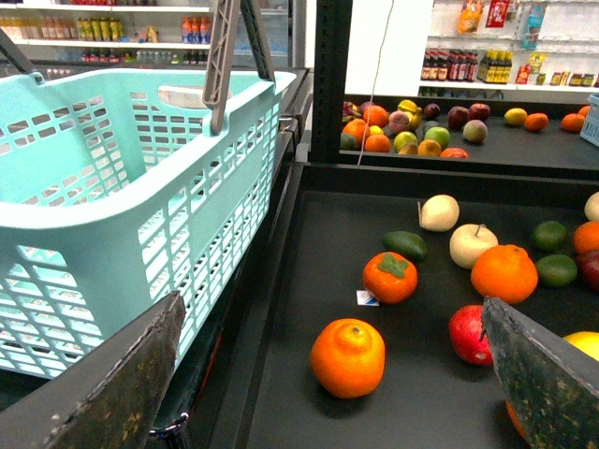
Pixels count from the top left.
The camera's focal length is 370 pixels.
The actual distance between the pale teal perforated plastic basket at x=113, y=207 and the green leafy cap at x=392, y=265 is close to 19 inches.
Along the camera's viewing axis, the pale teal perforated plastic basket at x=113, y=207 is 7 inches out.
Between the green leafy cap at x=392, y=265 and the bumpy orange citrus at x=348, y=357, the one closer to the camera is the bumpy orange citrus.
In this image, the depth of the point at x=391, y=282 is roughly 23 inches.
